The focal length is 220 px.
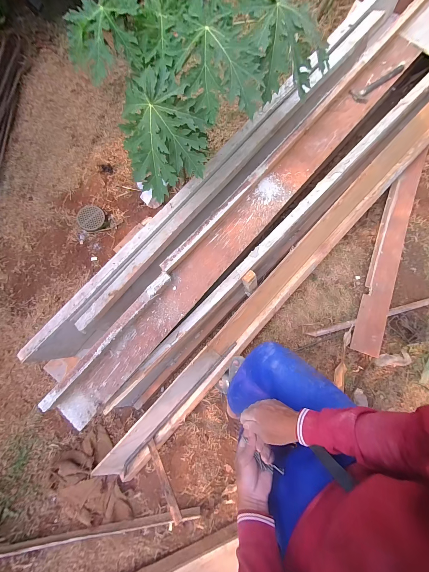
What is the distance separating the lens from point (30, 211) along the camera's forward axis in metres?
1.399

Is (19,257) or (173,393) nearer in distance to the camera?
(173,393)

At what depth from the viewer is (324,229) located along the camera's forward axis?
121.4 cm

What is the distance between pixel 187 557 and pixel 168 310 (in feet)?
3.910

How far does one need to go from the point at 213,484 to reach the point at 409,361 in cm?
130.9

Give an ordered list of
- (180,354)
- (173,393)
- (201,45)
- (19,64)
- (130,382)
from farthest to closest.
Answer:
(19,64), (180,354), (173,393), (130,382), (201,45)

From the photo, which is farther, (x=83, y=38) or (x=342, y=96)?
(x=342, y=96)

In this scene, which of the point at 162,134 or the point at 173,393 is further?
the point at 173,393

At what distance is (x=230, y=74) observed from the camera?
0.580 metres

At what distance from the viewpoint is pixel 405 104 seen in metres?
1.048

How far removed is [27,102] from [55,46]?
0.469m

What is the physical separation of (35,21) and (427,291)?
3197 mm

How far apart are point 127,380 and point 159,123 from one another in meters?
0.947

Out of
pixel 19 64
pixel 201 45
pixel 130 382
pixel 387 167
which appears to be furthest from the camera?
pixel 19 64

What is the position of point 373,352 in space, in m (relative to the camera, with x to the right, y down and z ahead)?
(0.919, 0.387, 1.262)

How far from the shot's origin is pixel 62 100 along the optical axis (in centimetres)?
151.8

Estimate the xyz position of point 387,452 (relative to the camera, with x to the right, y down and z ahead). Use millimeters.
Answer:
(251, 241, 317)

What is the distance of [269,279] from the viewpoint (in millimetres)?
1139

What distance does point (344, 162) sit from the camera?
41.80 inches

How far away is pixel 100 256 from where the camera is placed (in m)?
1.406

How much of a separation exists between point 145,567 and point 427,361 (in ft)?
6.099

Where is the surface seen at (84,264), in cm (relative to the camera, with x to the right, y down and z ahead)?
(-82.9, -13.8, 139.2)

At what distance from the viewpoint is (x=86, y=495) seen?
106.7cm
